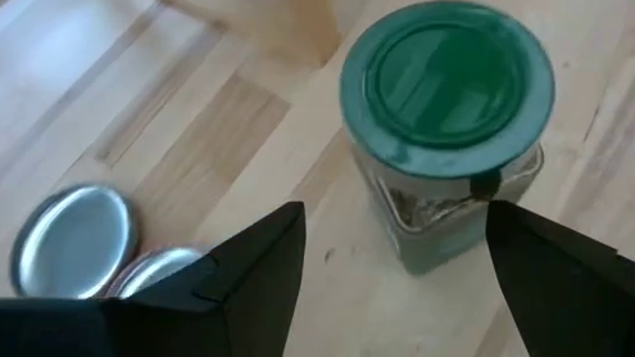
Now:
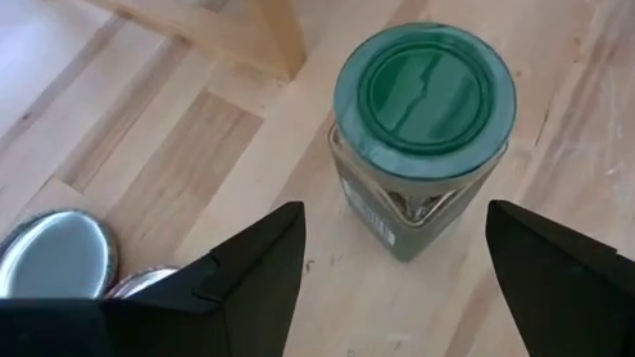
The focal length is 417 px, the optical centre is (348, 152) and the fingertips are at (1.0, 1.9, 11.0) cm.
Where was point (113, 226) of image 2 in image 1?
[137, 203]
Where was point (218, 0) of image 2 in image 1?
out of view
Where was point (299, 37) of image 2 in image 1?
[332, 23]
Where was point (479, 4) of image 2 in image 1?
out of view
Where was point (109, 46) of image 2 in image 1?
[149, 30]
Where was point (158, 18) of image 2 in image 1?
[197, 4]
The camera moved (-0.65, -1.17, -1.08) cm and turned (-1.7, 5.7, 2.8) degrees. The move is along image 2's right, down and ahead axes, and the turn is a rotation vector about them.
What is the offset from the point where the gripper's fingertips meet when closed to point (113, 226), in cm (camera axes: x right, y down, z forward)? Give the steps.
In image 1: (137, 203)
Lens distortion: small
Without the rotation = (137, 203) rotated by (1.7, -5.7, -2.8) degrees = (86, 205)
Disparity in x = 86 - 113 = -27 px
Pixels from centre = 86 - 348 = -262 px
Depth = (focal length * move right - pixels from centre * move ahead) / disparity = (417 * (-0.65) - (-262) * (-1.08)) / (-27) = (-271.05 - 282.96) / (-27) = -554.01 / (-27) = 20.5 cm
Right of the camera ≈ -11.7 cm
Down from the camera ≈ 3.7 cm
From the fingertips = (right, down, depth) - fingertips = (-11.7, 3.7, 20.5) - (1.0, 1.9, 11.0) = (-12.7, 1.8, 9.5) cm
Is that point where the fingertips would close? no
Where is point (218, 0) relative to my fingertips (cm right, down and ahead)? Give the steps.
In image 1: out of view, so can't triangulate
Estimated depth ≈ 25.9 cm
Right of the camera = (x - centre x) * depth / focal length = (218 - 348) * 25.9 / 417 = -8.1 cm
Down from the camera = (y - centre y) * depth / focal length = (0 - 152) * 25.9 / 417 = -9.4 cm
From the fingertips = (right, down, depth) - fingertips = (-8.1, -9.4, 25.9) - (1.0, 1.9, 11.0) = (-9.1, -11.3, 14.9) cm
Is that point where the fingertips would close? no
